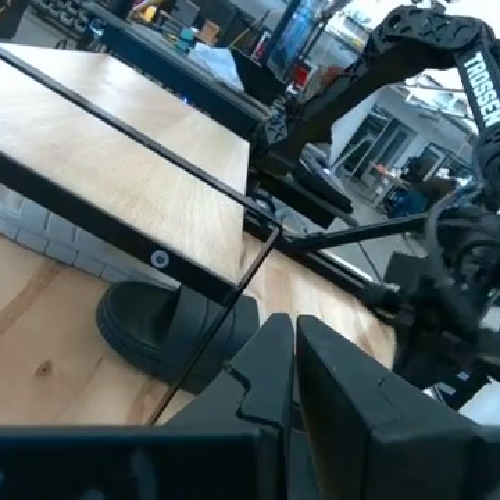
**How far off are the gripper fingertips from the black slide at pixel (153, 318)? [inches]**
8.8 inches

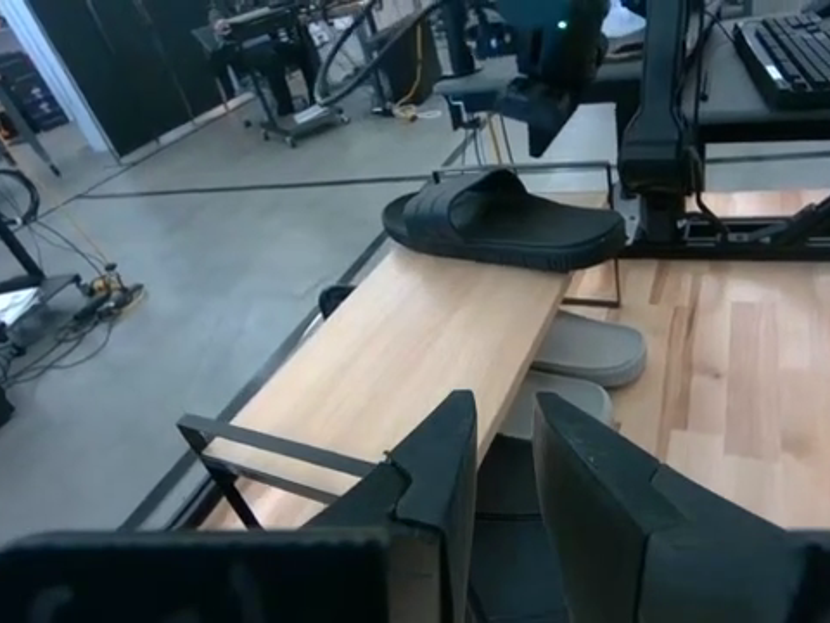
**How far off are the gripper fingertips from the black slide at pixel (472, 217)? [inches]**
17.2 inches

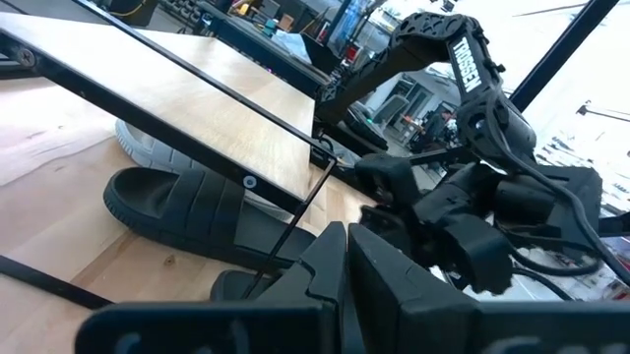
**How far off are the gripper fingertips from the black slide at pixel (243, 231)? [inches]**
7.7 inches

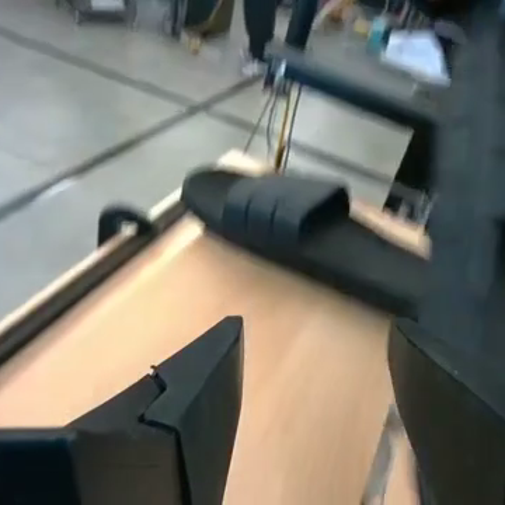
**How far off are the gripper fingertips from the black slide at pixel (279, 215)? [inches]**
10.2 inches

